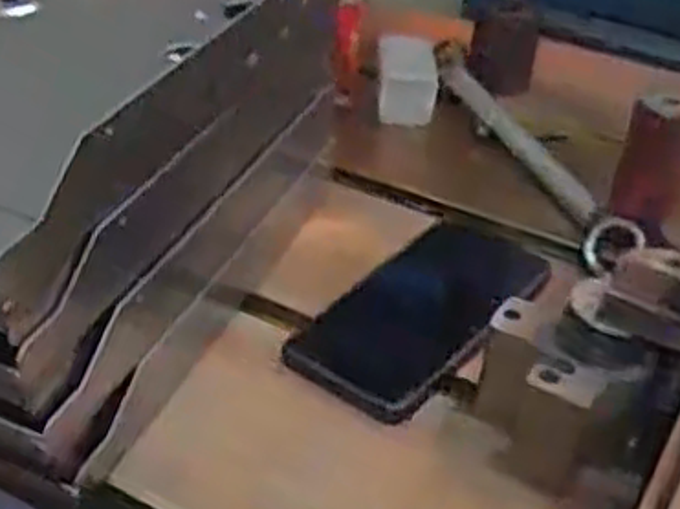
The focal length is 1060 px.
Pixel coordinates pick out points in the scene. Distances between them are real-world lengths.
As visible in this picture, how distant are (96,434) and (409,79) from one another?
1.324 feet

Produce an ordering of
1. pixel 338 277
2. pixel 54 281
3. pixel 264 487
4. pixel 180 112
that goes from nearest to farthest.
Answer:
pixel 54 281, pixel 180 112, pixel 264 487, pixel 338 277

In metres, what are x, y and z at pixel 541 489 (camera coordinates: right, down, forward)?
(0.094, 0.110, 0.504)

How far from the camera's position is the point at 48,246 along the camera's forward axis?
401 millimetres

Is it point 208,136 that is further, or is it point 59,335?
point 208,136

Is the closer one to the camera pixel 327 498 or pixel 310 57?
pixel 327 498

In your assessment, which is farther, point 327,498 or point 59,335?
point 327,498

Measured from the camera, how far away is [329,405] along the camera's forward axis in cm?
55.3

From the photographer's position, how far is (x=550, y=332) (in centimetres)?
52.0

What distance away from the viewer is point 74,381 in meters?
0.444

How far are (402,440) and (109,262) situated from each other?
181 mm

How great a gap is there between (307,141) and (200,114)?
0.505ft

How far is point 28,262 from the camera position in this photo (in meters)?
0.392

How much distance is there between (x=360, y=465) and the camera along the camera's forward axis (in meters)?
0.523

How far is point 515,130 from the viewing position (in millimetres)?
768

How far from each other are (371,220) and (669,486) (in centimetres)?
30.4

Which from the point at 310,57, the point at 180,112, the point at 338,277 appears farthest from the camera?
the point at 338,277

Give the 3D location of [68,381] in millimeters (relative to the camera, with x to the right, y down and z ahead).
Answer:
(-114, 54, 439)

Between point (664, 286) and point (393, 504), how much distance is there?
160 millimetres

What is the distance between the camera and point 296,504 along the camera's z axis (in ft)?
1.654

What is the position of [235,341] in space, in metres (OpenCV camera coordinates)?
(-0.058, 0.048, 0.582)

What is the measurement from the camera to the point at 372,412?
543 mm

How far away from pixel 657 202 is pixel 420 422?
23.5 centimetres
